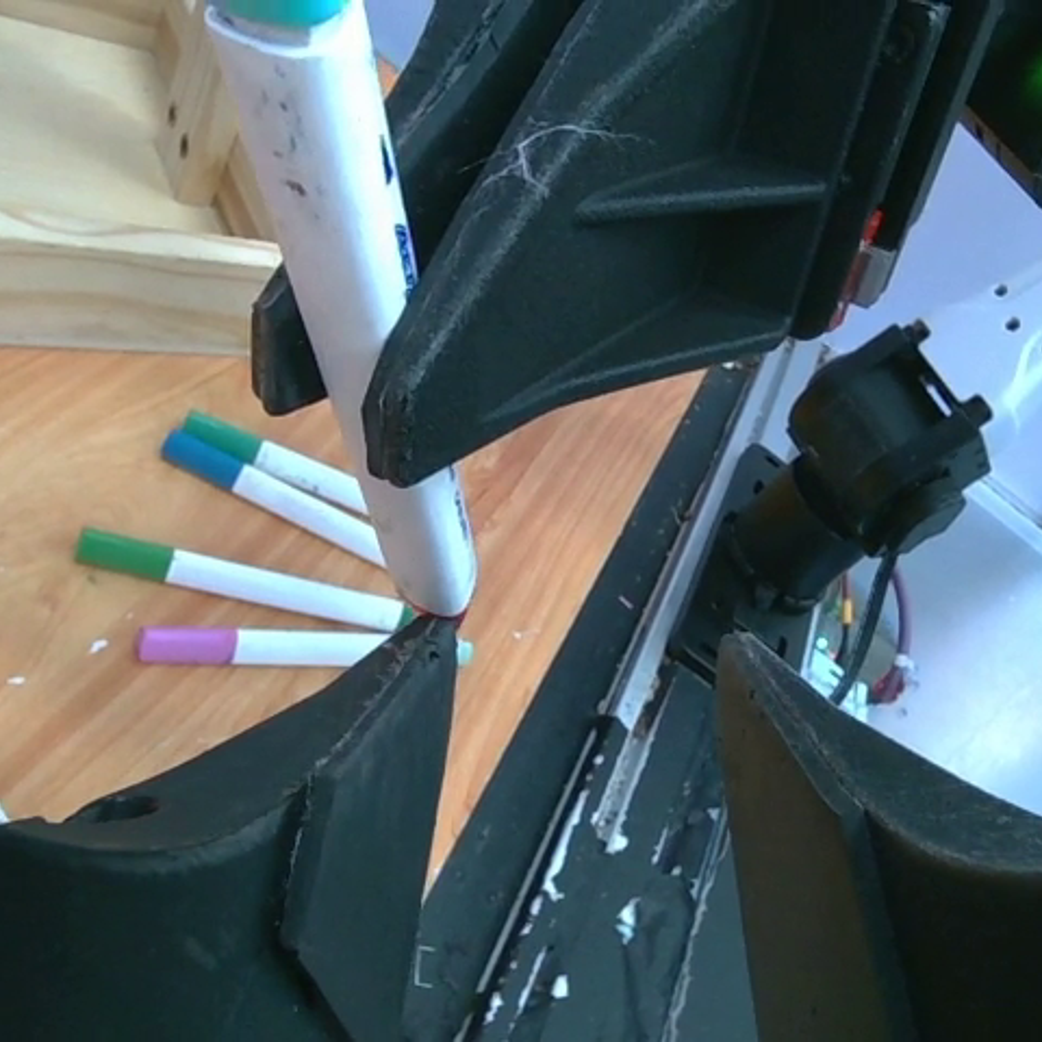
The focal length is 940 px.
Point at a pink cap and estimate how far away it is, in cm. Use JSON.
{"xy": [174, 645], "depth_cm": 31.1}
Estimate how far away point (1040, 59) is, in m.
0.219
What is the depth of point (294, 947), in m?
0.071
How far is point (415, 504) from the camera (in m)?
0.109
